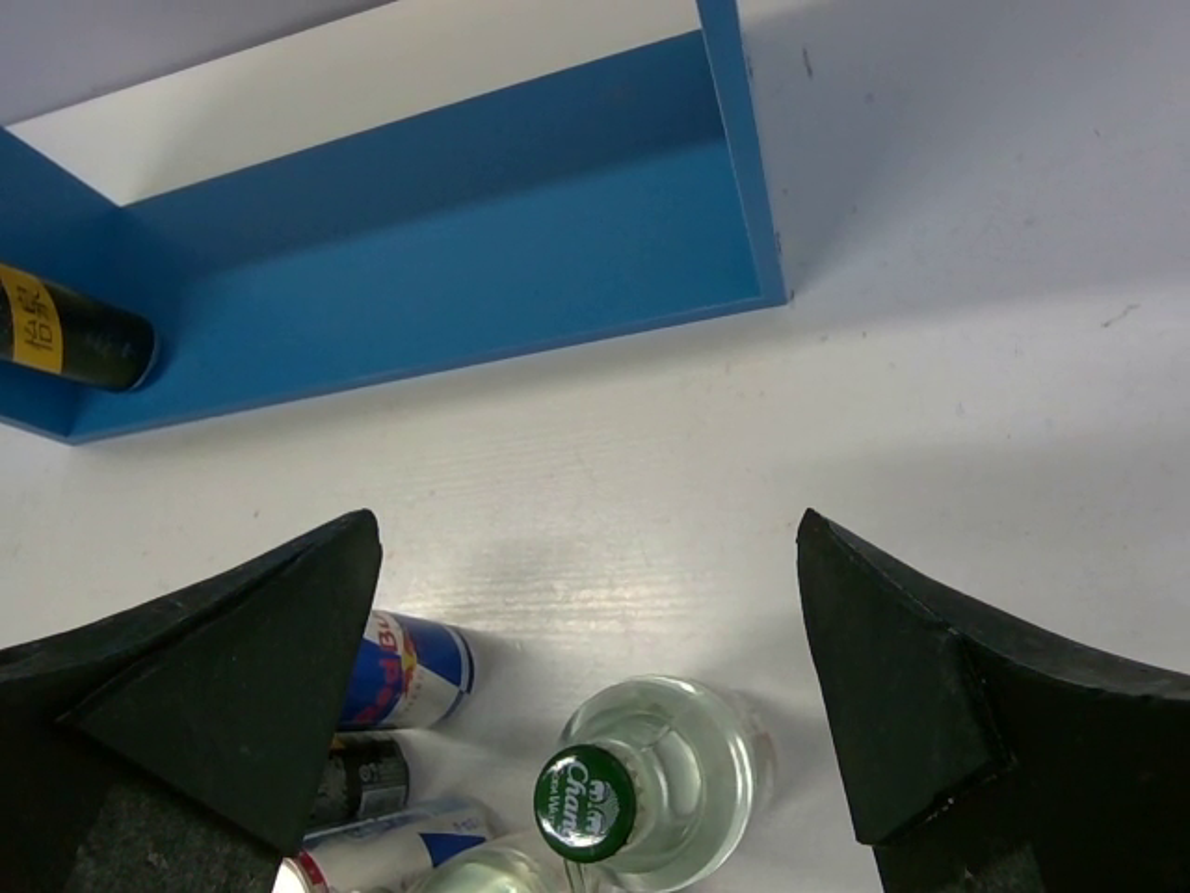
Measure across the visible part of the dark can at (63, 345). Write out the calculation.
True span ~ 5.4 cm
Edge pixels: (53, 375), (83, 295)
Apparent span = sqrt((83 - 53)**2 + (375 - 295)**2) = 85 px
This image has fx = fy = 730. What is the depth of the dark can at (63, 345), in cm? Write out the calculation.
Depth = focal length * true span / apparent span = 730 * 5.4 / 85 = 46.4 cm
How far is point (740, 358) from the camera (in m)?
0.387
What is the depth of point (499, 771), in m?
0.355
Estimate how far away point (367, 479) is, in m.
0.434
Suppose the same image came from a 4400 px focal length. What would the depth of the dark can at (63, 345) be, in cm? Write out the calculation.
Depth = focal length * true span / apparent span = 4400 * 5.4 / 85 = 279.5 cm
